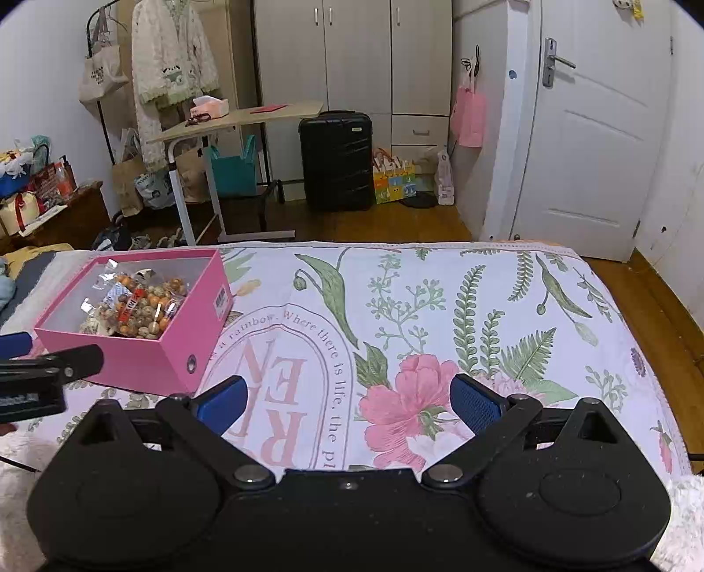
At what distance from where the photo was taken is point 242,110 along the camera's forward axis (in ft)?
3.550

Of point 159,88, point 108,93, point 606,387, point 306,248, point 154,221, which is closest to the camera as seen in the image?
point 606,387

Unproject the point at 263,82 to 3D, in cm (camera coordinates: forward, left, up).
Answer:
(138.1, 43.4, 116.3)

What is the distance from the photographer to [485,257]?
1.987 feet

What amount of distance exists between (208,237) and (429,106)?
54.87 inches

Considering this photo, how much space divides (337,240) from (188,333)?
4.048 ft

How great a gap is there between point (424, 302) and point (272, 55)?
1586 millimetres

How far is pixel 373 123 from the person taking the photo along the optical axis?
1.649 metres

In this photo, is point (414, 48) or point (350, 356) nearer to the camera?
point (350, 356)

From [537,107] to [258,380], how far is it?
1412 mm

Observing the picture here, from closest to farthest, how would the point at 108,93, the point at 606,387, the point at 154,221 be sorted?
1. the point at 606,387
2. the point at 108,93
3. the point at 154,221

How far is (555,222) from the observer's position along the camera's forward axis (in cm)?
133.5

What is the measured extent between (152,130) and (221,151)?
22.85 inches

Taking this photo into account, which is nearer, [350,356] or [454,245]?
[350,356]

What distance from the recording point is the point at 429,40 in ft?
4.341

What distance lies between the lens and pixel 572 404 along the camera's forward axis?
0.345 meters

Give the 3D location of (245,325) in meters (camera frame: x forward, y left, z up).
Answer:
(0.494, 0.158, -0.031)

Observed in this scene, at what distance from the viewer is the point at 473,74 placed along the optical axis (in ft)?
3.872

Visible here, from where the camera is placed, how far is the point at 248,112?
1.023m

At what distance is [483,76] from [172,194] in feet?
5.564

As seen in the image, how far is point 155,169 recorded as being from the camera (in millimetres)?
1256

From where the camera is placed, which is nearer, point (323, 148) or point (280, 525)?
point (280, 525)

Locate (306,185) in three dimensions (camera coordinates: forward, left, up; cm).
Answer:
(166.4, 21.8, 64.3)
